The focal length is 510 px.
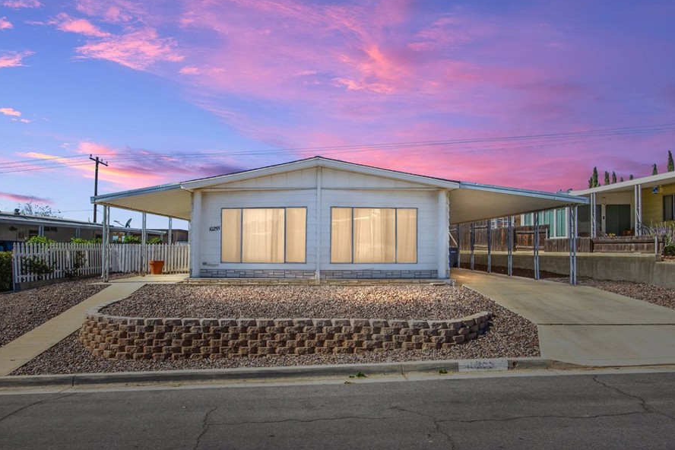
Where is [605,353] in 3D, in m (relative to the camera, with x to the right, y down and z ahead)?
(4.52, 2.16, 8.57)

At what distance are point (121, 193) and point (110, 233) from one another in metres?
23.1

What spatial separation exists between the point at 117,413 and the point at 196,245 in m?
10.1

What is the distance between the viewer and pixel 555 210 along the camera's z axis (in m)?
26.6

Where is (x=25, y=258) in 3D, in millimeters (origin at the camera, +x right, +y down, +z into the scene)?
(-9810, 1044, 16041)

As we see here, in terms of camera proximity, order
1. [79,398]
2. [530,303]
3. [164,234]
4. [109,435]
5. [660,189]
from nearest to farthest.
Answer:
[109,435] → [79,398] → [530,303] → [660,189] → [164,234]

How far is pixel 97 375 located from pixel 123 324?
1.44m

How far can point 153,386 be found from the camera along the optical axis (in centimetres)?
748

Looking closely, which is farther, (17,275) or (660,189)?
(660,189)

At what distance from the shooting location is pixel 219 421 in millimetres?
5670

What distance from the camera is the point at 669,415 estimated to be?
5.63 metres

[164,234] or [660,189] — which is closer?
[660,189]

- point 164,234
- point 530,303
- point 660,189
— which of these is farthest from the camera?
point 164,234

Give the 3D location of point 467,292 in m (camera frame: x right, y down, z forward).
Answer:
(3.38, 1.75, 13.20)

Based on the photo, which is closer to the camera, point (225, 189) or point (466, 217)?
point (225, 189)

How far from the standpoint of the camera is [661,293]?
13.3 m

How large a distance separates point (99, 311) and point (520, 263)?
62.0 feet

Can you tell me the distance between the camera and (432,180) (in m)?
15.3

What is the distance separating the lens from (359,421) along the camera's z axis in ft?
18.3

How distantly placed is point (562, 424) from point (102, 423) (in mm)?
5071

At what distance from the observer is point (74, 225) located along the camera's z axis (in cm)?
3232

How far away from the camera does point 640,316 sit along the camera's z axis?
10.8 metres

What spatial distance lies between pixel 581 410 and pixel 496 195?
11.0 m
